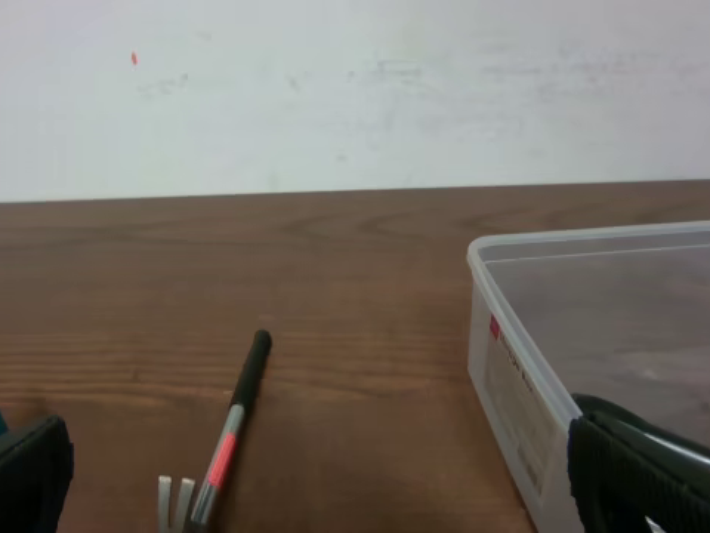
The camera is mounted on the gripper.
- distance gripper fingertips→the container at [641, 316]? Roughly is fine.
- 33 cm
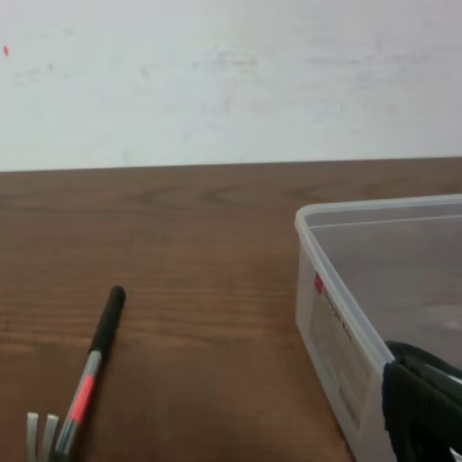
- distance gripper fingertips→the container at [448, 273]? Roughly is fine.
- 35 cm
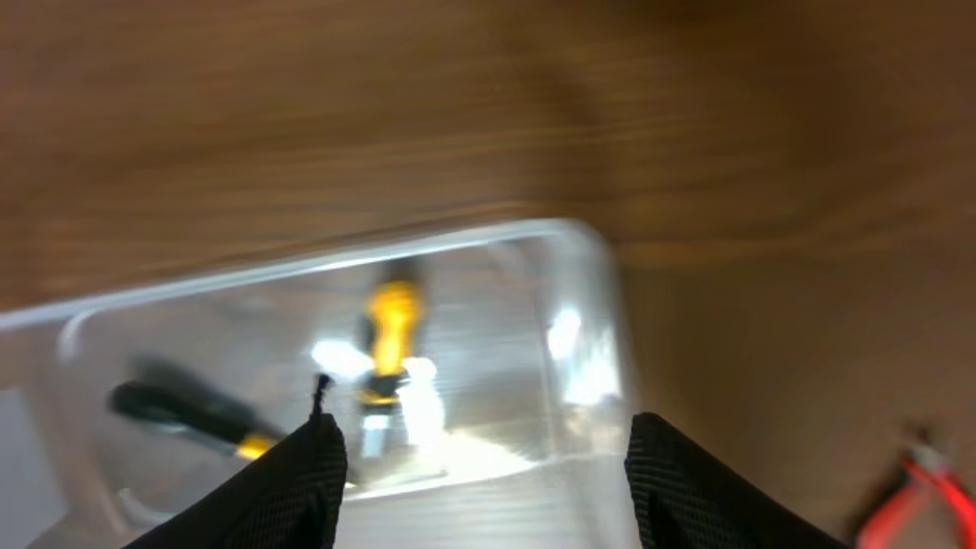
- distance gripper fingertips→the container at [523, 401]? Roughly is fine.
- 21 cm
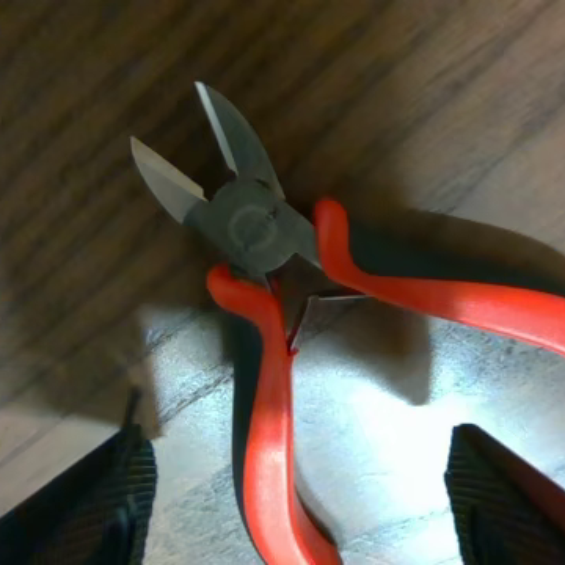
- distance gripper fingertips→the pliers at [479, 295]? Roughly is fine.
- 5 cm
